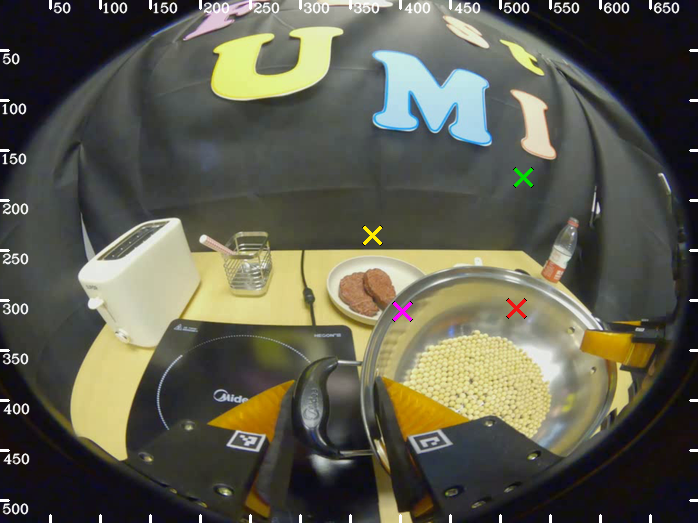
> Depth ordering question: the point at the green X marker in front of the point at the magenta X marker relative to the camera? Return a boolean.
False
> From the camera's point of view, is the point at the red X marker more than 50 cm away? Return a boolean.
False
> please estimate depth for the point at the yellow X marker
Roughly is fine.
Approximately 63 cm.
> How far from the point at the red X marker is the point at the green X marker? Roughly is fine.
Approximately 65 cm.
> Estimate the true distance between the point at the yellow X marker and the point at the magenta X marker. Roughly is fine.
Approximately 46 cm.
